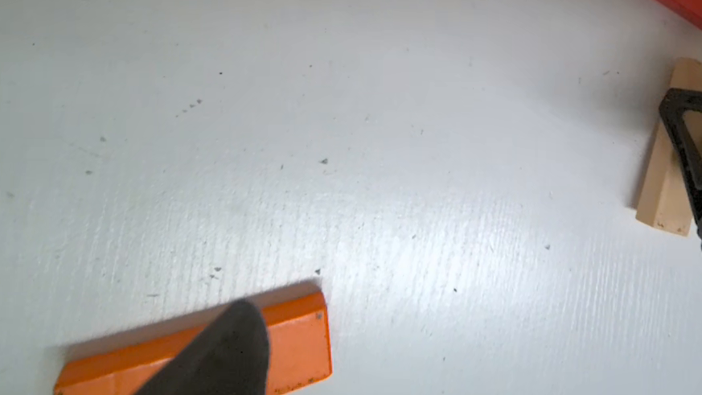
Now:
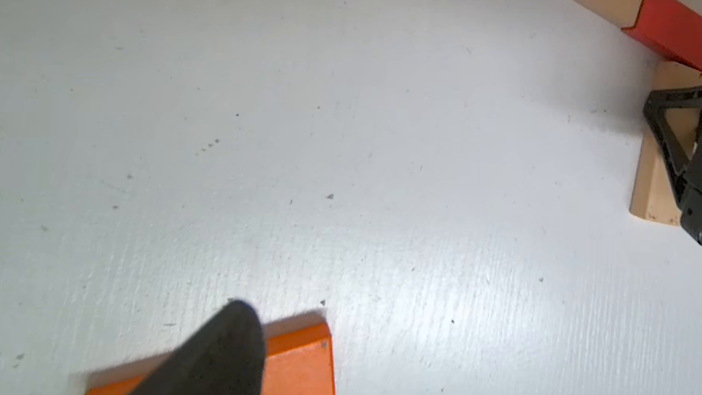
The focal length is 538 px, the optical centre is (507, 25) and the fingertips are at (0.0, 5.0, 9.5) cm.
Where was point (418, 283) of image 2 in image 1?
[419, 251]
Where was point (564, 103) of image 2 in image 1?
[573, 72]
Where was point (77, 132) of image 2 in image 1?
[41, 90]
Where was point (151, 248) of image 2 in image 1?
[130, 215]
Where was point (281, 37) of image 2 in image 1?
out of view
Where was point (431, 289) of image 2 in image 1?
[432, 257]
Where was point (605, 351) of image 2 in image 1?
[611, 319]
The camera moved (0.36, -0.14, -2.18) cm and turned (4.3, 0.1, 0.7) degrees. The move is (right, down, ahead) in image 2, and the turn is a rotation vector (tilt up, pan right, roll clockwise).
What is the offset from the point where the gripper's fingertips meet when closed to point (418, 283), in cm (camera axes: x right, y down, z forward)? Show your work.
Match in image 1: (419, 251)
Lens distortion: small, but non-square pixels can throw off triangulation
Estimated depth ≈ 26.0 cm
Right of the camera ≈ -4.3 cm
Down from the camera ≈ 11.7 cm
From the fingertips = (right, down, depth) - fingertips = (-4.3, 11.7, 26.0) - (0.0, 5.0, 9.5) = (-4.3, 6.7, 16.5) cm
Would closing now pinch that exact spot? no
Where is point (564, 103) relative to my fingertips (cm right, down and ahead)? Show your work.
Match in image 1: (573, 72)
Lens distortion: small, but non-square pixels can throw off triangulation
Estimated depth ≈ 30.1 cm
Right of the camera ≈ 3.2 cm
Down from the camera ≈ 4.1 cm
From the fingertips = (right, down, depth) - fingertips = (3.2, 4.1, 30.1) - (0.0, 5.0, 9.5) = (3.2, -0.9, 20.6) cm
Would closing now pinch that exact spot? no
